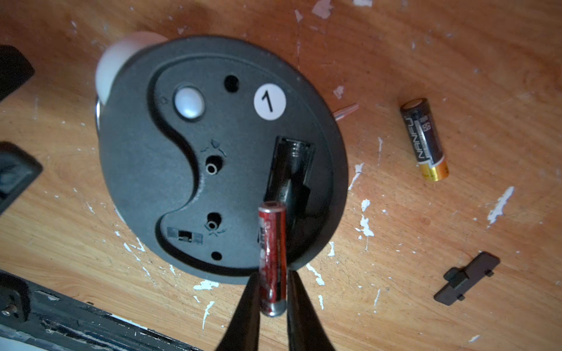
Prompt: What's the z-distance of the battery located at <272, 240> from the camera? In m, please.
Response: About 0.083m.

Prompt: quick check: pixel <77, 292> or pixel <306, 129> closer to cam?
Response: Pixel <306, 129>.

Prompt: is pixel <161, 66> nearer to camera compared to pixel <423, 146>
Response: Yes.

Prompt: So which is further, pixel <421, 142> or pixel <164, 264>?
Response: Pixel <164, 264>.

